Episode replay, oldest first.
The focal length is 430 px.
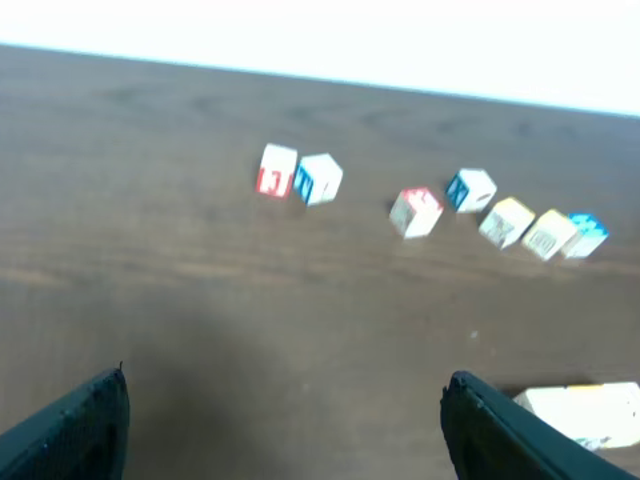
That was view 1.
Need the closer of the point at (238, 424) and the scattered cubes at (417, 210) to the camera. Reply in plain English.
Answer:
Depth-wise, of the point at (238, 424) and the scattered cubes at (417, 210), the nearer is the point at (238, 424).
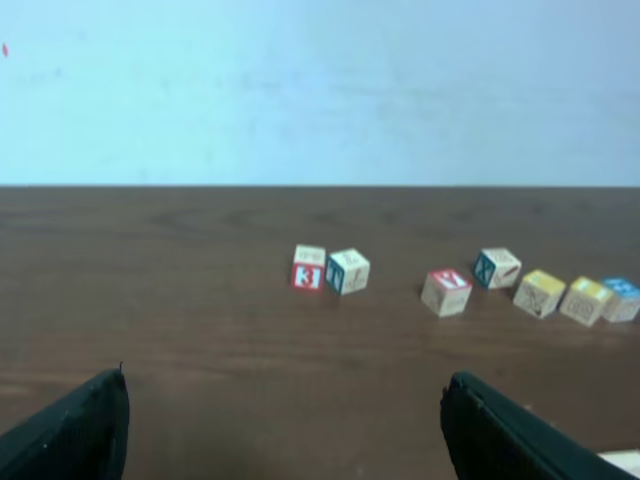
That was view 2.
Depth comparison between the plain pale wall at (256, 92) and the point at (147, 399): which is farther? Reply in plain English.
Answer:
Checking the plain pale wall at (256, 92) against the point at (147, 399), the farther from the camera turns out to be the plain pale wall at (256, 92).
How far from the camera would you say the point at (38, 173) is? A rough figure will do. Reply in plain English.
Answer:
Along the camera's viewing axis, the point at (38, 173) is 0.54 meters out.
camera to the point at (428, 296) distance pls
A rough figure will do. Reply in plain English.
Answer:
In camera coordinates, the point at (428, 296) has a depth of 0.42 meters.
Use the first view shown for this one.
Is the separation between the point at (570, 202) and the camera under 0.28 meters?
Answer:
no
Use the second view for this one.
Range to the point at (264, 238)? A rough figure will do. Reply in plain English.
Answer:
Seen from the camera, the point at (264, 238) lies at a depth of 0.49 meters.
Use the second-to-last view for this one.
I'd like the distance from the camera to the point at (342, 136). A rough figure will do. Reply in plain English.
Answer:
The camera sees the point at (342, 136) at a depth of 0.49 meters.
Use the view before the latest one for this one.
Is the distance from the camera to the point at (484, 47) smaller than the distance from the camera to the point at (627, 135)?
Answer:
yes
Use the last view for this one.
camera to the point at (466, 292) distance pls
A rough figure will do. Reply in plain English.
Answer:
The point at (466, 292) appears at a camera distance of 0.40 meters.
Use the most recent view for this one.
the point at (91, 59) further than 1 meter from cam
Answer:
no
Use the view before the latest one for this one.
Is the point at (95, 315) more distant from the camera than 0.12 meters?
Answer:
yes
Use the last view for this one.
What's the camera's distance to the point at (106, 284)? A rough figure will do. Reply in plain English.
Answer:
The point at (106, 284) is at a depth of 0.39 meters.
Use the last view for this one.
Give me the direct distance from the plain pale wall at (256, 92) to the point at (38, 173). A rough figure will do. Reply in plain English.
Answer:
The 3D distance between the plain pale wall at (256, 92) and the point at (38, 173) comes to 0.30 meters.
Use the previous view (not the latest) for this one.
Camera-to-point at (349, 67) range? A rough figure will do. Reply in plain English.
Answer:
Along the camera's viewing axis, the point at (349, 67) is 0.58 meters out.
